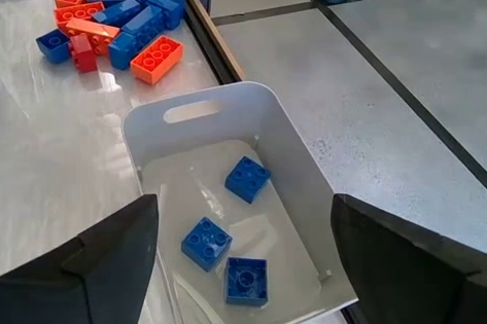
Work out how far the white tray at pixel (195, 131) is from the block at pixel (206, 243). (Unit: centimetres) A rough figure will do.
11 centimetres

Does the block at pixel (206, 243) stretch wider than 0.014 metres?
Yes

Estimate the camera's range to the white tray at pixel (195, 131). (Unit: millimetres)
328 millimetres

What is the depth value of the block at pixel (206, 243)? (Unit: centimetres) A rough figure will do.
28 centimetres

